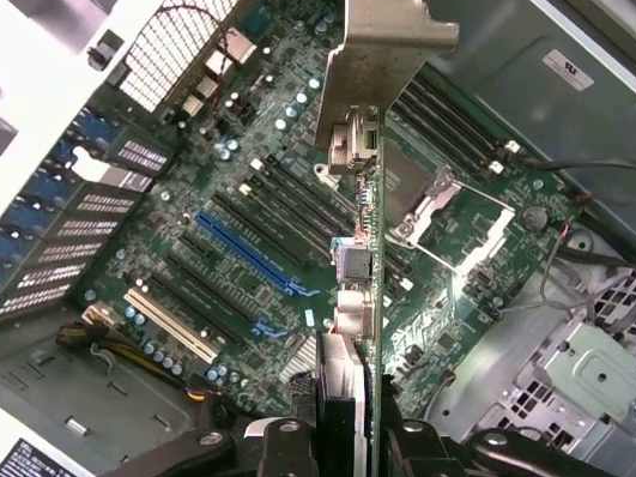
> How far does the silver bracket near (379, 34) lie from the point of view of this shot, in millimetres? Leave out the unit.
96
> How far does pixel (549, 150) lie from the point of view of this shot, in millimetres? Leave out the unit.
364
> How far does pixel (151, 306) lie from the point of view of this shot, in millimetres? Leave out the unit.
360
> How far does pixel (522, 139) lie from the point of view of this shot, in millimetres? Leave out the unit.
378
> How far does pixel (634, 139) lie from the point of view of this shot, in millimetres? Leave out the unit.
282
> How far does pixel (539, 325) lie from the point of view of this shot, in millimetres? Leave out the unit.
399
